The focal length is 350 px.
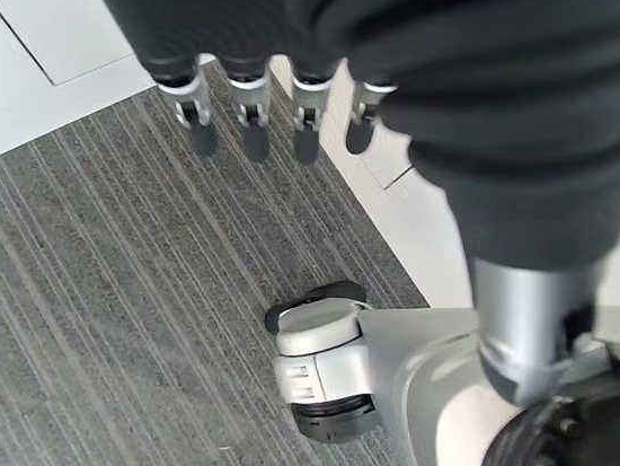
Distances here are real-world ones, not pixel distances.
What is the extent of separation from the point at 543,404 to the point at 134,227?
0.641m

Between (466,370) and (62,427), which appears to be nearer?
(466,370)

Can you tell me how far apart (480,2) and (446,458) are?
11.5 cm

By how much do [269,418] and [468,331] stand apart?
54.1 cm

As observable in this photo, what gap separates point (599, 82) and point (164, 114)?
2.366 feet

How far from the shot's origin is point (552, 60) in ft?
0.147

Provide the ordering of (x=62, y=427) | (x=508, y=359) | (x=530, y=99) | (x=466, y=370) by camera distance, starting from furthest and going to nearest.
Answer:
1. (x=62, y=427)
2. (x=466, y=370)
3. (x=508, y=359)
4. (x=530, y=99)

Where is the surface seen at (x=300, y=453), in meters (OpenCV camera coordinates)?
(-0.016, 0.368, 0.575)

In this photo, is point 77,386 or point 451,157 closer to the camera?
point 451,157

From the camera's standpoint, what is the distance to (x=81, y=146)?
62.5 centimetres

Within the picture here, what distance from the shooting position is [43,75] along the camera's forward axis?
52.4cm

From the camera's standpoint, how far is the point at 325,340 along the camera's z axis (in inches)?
10.20

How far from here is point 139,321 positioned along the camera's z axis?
58.0 cm

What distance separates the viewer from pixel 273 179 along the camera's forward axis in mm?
672

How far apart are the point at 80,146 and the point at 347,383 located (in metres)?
0.632

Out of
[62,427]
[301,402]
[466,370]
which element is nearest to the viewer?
[466,370]

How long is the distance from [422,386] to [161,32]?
0.130m

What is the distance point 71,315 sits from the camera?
1.849ft

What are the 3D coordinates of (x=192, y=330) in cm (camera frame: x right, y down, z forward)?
(-20.1, 16.6, 59.0)

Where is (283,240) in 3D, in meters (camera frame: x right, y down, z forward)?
(-0.050, 0.015, 0.649)

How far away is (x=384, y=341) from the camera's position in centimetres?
20.3

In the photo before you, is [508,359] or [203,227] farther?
[203,227]

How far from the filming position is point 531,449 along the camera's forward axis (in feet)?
0.276
